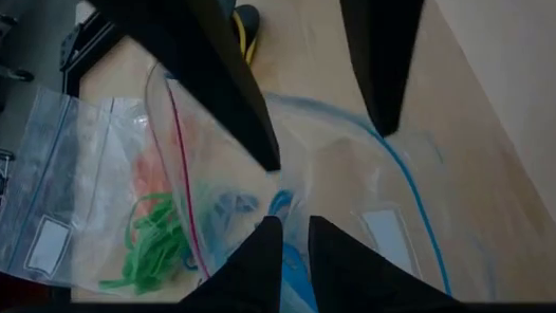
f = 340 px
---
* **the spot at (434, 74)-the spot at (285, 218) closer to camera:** the spot at (434, 74)
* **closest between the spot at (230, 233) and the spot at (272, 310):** the spot at (272, 310)
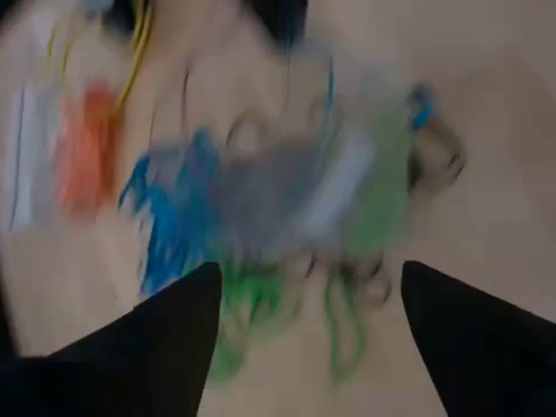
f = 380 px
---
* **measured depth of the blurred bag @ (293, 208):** 12 inches
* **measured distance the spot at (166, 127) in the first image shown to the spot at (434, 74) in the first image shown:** 9 inches
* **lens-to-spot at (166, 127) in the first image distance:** 13 inches
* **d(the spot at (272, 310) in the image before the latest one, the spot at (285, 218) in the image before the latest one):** 8 inches
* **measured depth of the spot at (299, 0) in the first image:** 12 inches
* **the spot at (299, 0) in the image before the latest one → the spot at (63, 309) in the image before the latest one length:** 13 inches
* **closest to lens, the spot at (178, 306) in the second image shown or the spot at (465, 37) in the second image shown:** the spot at (178, 306) in the second image shown
